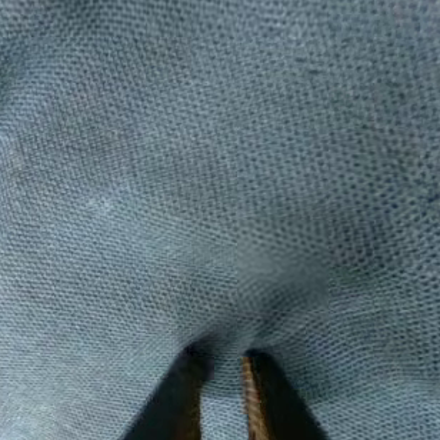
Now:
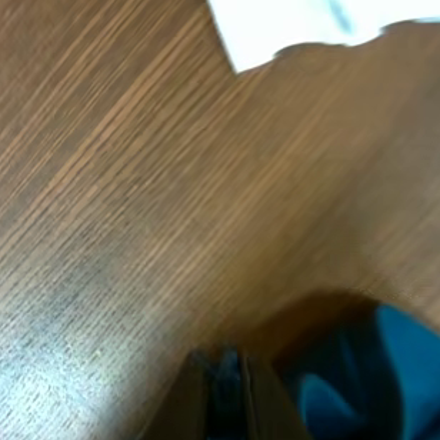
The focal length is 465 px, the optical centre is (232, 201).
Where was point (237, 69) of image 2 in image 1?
out of view
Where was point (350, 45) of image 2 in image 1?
out of view
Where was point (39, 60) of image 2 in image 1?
out of view
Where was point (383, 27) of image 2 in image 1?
out of view
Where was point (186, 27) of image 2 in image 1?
out of view
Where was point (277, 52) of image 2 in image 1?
out of view
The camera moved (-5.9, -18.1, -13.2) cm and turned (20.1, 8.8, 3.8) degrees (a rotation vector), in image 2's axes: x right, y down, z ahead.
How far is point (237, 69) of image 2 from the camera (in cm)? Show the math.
Same point in image 1: out of view, so can't triangulate
Estimated depth: about 17.4 cm
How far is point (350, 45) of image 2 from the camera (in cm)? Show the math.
Same point in image 1: out of view, so can't triangulate
Estimated depth: about 17.2 cm
